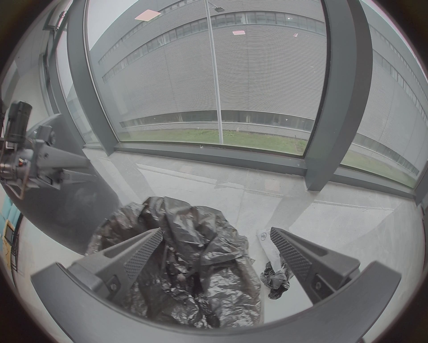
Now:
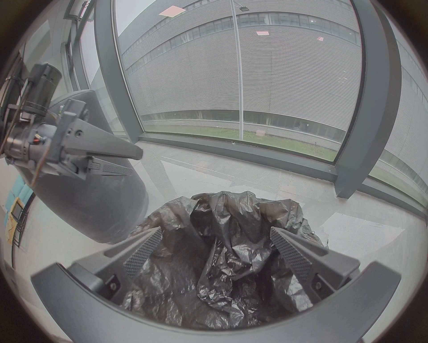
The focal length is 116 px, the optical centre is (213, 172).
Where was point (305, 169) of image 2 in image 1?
[272, 166]
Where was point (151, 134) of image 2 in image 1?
[125, 143]
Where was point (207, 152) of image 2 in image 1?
[178, 158]
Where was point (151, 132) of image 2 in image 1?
[125, 141]
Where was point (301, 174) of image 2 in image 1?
[269, 172]
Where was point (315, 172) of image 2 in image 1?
[284, 168]
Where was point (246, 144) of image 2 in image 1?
[214, 146]
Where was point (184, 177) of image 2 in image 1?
[155, 185]
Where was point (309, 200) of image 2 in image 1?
[277, 196]
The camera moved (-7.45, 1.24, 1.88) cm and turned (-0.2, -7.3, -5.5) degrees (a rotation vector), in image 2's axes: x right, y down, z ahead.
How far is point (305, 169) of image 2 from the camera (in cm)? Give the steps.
In image 1: (272, 166)
Lens distortion: too large to triangulate
Depth by eye ≈ 41.7 cm
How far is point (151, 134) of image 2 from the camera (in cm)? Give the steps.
In image 1: (125, 143)
Lens distortion: too large to triangulate
Depth by eye ≈ 90.6 cm
